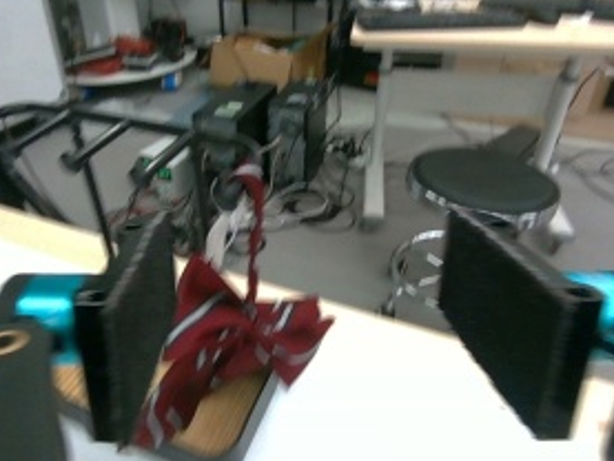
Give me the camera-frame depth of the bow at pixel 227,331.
26 cm.
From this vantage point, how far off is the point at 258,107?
About 169 cm from the camera.
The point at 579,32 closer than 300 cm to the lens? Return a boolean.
true
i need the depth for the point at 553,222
It's 165 cm away.
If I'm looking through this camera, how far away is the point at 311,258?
152 cm or so.
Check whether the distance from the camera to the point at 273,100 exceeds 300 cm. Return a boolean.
false
